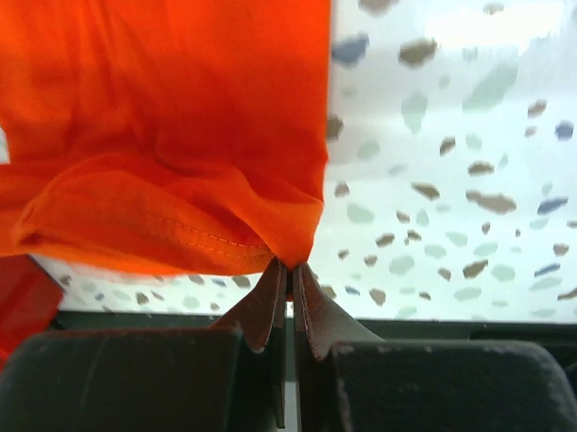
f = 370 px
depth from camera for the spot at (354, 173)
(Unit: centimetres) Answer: Roughly 22.2 cm.
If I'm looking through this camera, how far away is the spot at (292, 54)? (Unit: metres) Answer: Roughly 0.177 m.
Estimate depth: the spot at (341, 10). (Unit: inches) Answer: Roughly 6.6 in.
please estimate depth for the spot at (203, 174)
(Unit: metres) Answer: Roughly 0.205 m.
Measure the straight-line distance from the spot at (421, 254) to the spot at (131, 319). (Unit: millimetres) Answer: Roughly 289 mm.
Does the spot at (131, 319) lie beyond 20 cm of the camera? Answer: Yes.
